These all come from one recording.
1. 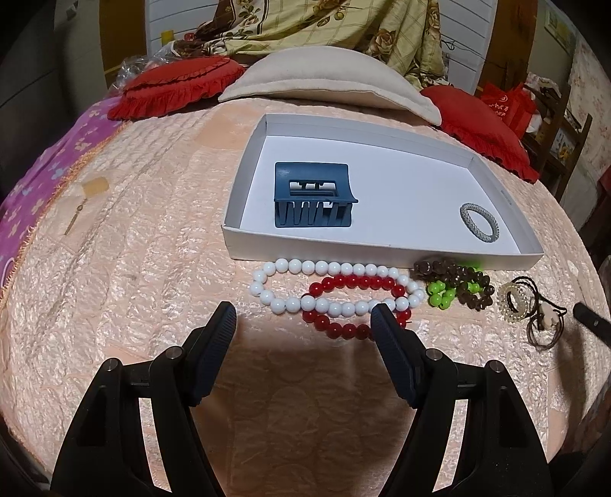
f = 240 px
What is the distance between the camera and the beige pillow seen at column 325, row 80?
343mm.
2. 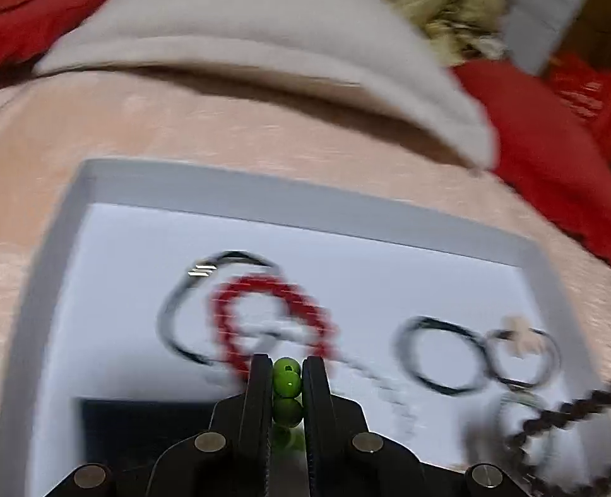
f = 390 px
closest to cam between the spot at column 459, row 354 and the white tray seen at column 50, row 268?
The white tray seen at column 50, row 268.
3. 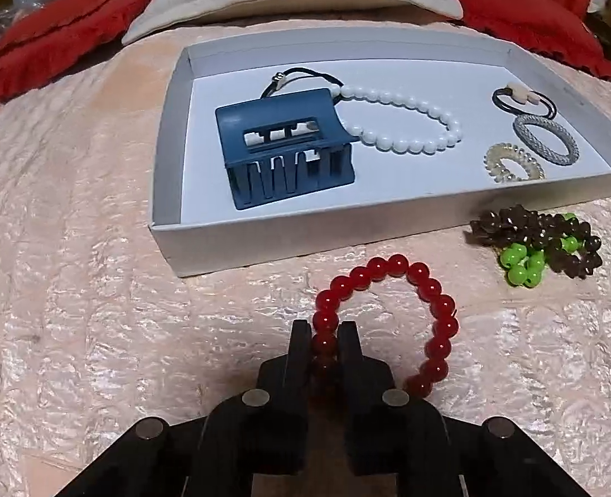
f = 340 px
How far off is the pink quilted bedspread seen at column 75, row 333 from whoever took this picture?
127mm.
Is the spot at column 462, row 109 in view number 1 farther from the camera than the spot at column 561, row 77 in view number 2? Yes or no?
No.
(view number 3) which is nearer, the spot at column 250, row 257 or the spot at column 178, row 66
The spot at column 250, row 257.
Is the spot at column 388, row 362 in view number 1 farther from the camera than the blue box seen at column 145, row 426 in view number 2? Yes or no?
No.
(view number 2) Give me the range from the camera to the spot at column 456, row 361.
212mm.
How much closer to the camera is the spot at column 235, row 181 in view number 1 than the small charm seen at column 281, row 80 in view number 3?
61mm.
